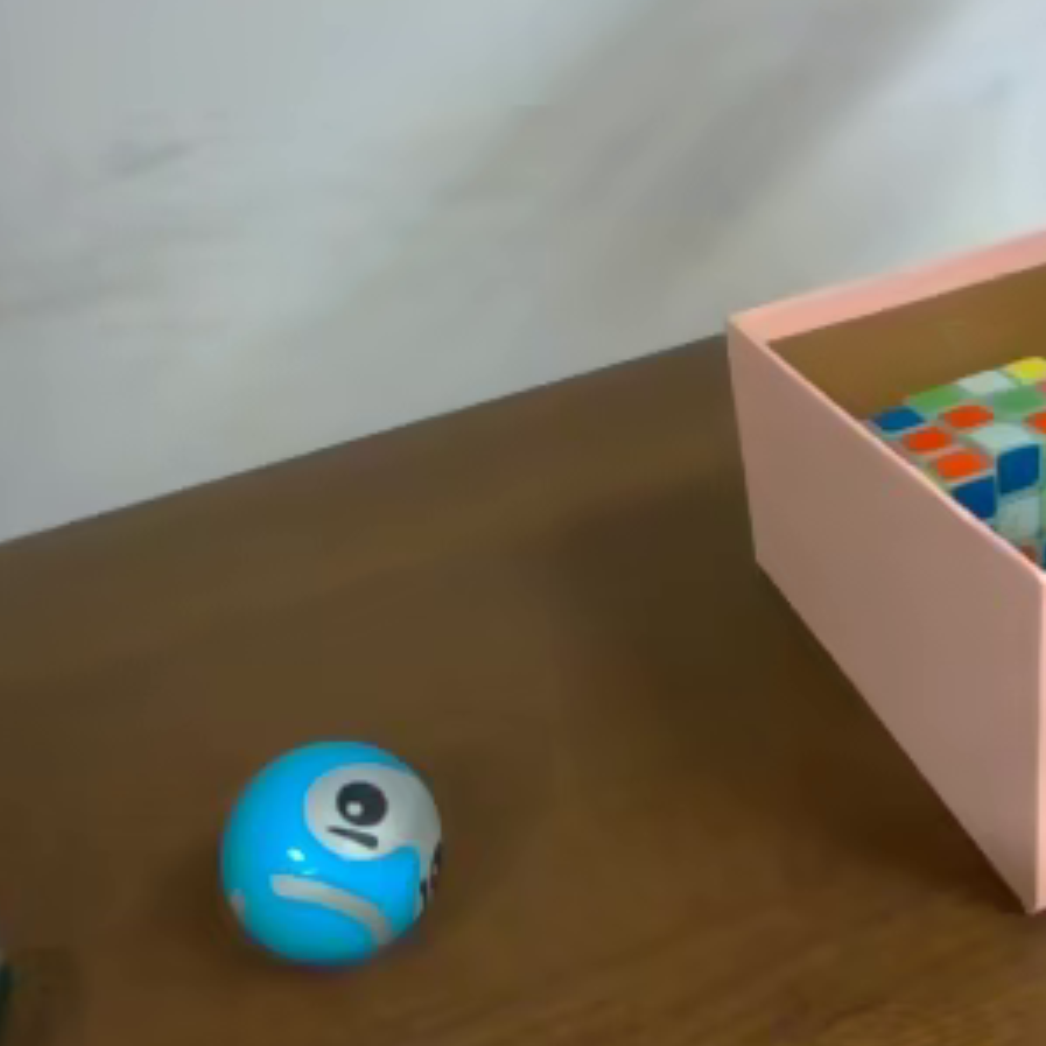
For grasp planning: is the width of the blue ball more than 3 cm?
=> Yes
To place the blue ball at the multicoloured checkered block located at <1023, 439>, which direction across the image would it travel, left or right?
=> right
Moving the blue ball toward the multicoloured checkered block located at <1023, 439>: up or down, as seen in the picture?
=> up
